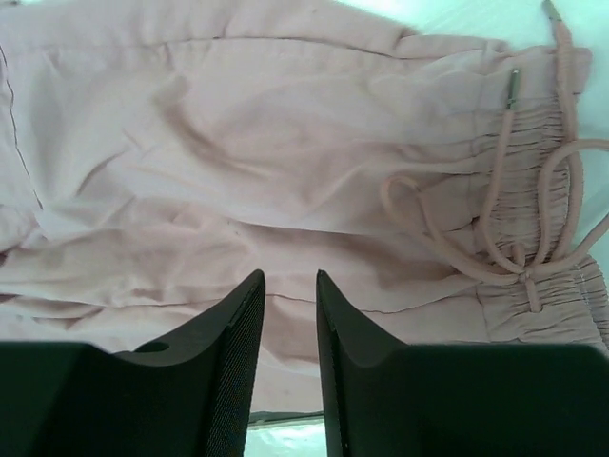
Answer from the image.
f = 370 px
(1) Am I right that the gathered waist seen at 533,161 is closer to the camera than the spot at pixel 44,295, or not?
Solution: Yes.
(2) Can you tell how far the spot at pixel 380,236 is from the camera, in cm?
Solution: About 20.3 centimeters.
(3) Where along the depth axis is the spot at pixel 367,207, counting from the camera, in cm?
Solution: About 19.8 centimeters.
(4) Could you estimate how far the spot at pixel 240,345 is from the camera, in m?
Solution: About 0.094 meters.
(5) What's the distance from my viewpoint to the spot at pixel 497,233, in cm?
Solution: About 19.6 centimeters.
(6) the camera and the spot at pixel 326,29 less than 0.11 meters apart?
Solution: No.
